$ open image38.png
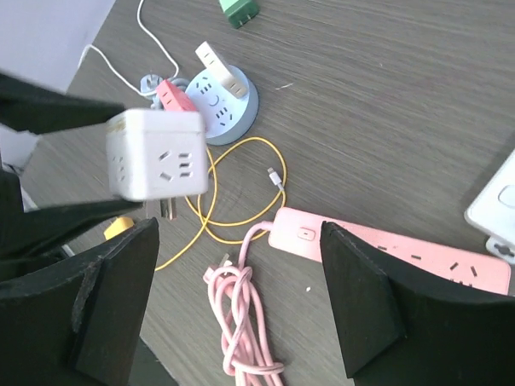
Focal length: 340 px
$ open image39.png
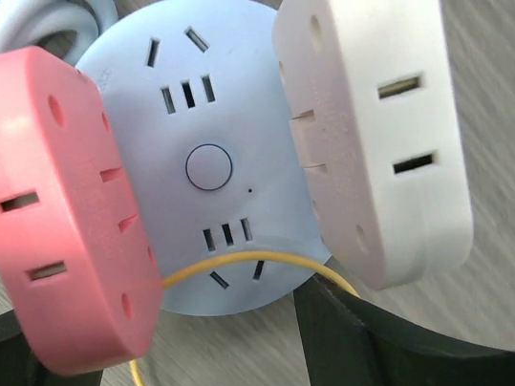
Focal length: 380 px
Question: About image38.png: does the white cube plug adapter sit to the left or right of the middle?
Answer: Left

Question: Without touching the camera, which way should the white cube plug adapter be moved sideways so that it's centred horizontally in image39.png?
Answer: Left

